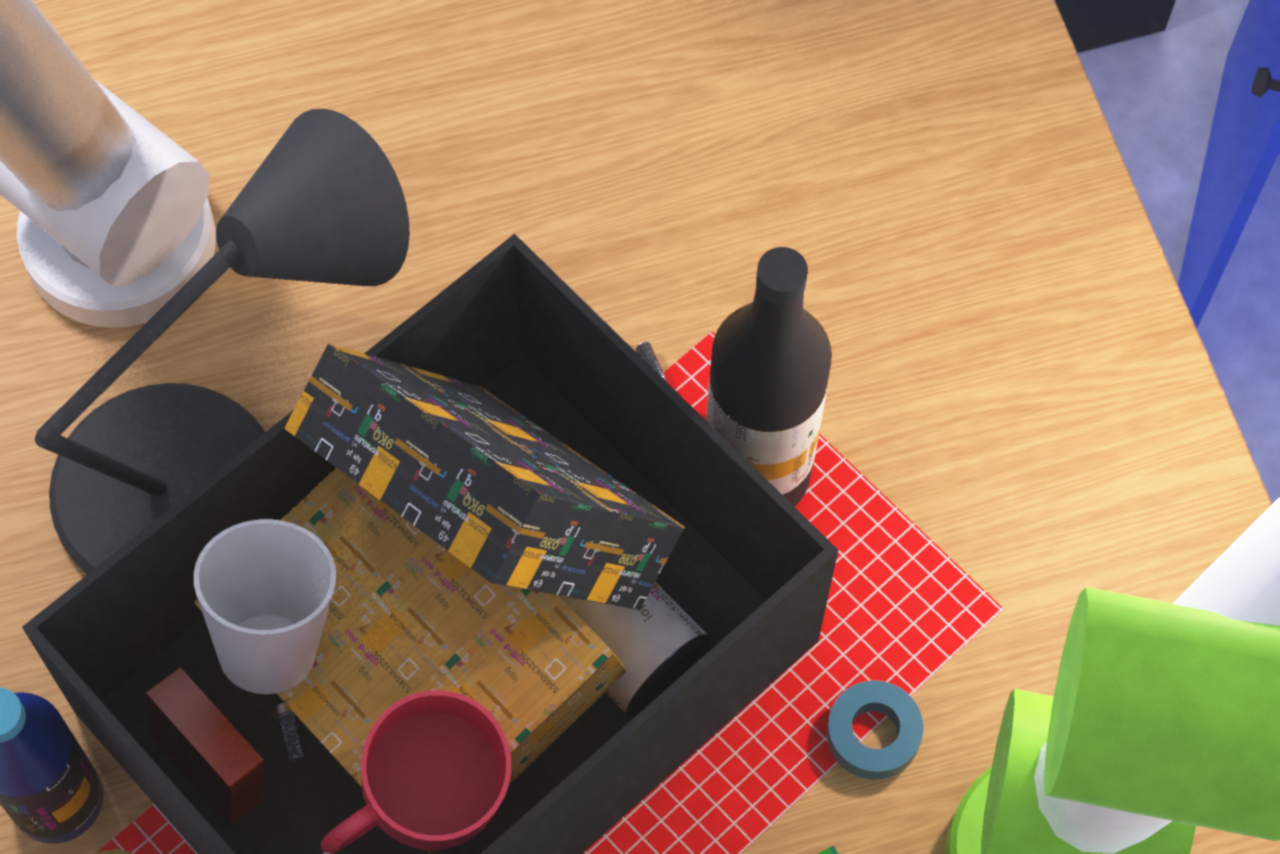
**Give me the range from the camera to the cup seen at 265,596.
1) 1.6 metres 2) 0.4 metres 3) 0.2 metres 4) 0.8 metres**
1)

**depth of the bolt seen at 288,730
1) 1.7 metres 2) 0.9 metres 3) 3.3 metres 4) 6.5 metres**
1)

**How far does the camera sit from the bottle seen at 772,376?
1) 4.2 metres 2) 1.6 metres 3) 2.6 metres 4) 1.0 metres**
2)

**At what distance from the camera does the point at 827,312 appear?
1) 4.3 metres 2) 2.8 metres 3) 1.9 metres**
3)

